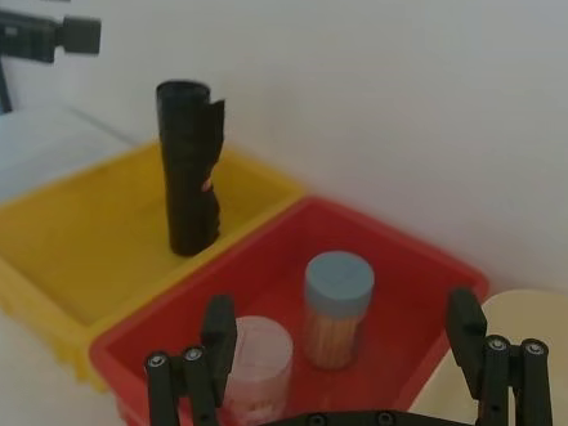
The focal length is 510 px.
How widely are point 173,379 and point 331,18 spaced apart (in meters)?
0.359

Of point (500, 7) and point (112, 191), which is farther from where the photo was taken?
point (112, 191)

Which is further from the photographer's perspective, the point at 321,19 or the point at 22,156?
the point at 22,156

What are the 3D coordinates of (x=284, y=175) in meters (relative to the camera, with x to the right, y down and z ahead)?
(0.001, -0.039, 0.522)

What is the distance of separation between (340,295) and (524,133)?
0.592 ft

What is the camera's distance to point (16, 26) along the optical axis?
0.246m

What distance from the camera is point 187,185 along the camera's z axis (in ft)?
1.471

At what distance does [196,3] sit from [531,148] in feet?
1.172

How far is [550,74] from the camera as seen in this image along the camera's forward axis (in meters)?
0.330

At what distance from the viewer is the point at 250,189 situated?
528 mm

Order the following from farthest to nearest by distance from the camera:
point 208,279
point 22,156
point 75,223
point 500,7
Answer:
point 22,156, point 75,223, point 208,279, point 500,7

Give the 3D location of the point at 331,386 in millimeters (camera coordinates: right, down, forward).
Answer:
(37, 135, 396)

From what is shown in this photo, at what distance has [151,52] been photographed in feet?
1.968

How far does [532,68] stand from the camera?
0.336m

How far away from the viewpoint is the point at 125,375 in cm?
31.3

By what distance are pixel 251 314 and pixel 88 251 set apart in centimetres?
17.3

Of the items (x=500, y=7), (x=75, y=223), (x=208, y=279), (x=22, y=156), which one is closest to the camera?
(x=500, y=7)

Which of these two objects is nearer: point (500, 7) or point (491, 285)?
point (500, 7)

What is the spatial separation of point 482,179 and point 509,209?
0.032 m

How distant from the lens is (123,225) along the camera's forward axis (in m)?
0.525

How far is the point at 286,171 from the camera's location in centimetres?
54.1

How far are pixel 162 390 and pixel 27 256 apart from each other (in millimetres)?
388

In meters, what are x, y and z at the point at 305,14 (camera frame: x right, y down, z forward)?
(0.020, -0.176, 0.441)
